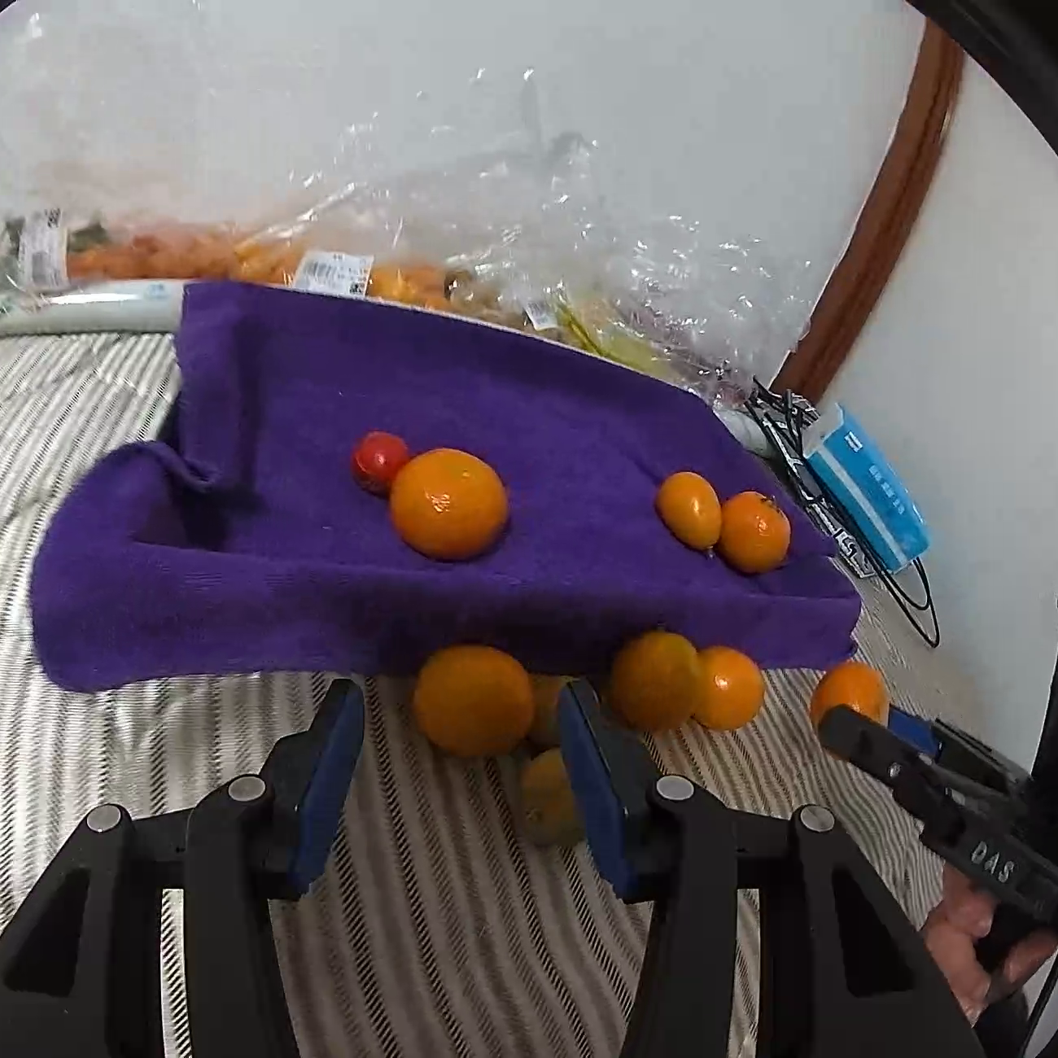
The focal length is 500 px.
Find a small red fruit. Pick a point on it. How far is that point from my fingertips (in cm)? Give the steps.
Where the fingertips would meet: pixel (458, 695), depth ≈ 13.1 cm
Small red fruit: pixel (380, 453), depth ≈ 18.3 cm
Ahead = object depth − fingertip depth = 18.3 − 13.1 = 5.2 cm
Right of the fingertips ≈ -3.0 cm
Down from the fingertips ≈ -7.7 cm
Distance = √(ahead² + right² + down²) = √(5.2² + (-3.0)² + (-7.7)²) = 9.8 cm
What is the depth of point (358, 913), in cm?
10.0
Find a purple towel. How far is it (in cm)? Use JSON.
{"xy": [267, 574], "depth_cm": 11.5}
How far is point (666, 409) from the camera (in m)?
0.330
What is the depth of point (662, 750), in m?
0.161
